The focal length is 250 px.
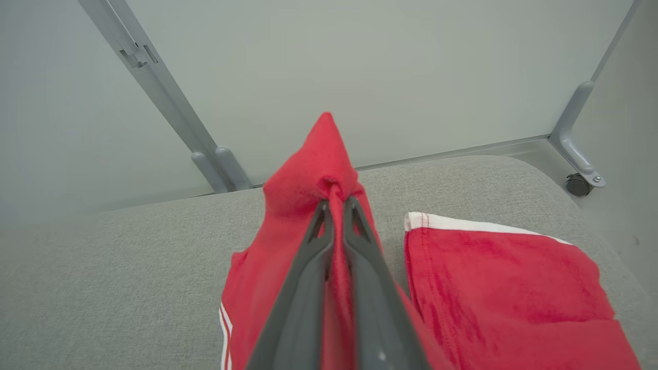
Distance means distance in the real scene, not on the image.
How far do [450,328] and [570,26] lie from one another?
2.337 ft

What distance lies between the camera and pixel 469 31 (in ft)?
1.684

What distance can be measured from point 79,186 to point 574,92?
1.415 m

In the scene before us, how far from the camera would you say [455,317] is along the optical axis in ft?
0.574

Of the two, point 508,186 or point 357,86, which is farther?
point 357,86

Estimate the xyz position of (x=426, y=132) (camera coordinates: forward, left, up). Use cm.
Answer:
(69.6, -27.0, 14.5)

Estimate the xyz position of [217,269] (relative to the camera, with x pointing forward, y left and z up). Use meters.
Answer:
(0.278, 0.122, -0.092)

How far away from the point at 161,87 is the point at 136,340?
50.6 cm

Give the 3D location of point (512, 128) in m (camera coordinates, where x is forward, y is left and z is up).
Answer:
(0.715, -0.527, 0.162)

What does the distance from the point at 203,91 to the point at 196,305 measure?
471 millimetres

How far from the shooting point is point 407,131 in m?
0.687

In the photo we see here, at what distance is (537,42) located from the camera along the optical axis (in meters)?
0.540

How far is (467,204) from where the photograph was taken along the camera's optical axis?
298mm

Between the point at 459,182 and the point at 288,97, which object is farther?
the point at 288,97

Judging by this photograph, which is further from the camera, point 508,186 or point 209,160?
point 209,160

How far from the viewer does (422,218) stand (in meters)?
0.225

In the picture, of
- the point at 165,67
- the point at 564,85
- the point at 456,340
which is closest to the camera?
the point at 456,340

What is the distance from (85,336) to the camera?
245 millimetres

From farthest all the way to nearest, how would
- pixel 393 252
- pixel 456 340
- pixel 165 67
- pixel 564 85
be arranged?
1. pixel 564 85
2. pixel 165 67
3. pixel 393 252
4. pixel 456 340

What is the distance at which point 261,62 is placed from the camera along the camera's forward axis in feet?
1.720

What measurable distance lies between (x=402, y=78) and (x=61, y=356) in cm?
69.2

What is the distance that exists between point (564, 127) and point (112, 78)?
114.6 centimetres

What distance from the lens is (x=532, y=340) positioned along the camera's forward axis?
16.4 cm
